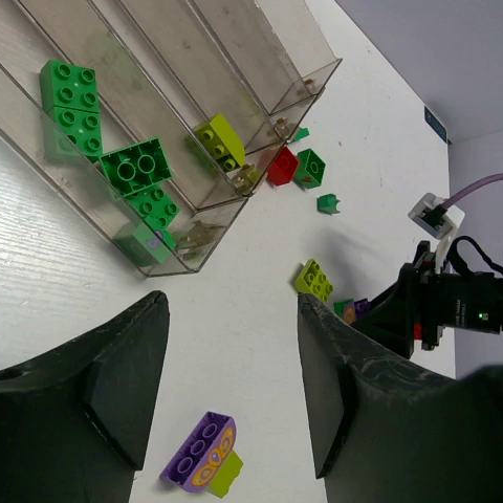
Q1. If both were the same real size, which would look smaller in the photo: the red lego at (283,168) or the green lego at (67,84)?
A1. the red lego

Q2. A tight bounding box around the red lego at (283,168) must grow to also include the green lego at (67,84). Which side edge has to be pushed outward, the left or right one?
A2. left

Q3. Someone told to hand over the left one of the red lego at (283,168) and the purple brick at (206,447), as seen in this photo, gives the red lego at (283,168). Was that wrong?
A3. yes

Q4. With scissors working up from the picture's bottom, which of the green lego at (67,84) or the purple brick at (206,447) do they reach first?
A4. the purple brick

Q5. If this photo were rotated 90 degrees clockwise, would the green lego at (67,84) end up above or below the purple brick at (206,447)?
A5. above

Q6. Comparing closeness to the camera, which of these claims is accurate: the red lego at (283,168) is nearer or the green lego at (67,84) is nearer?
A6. the green lego is nearer

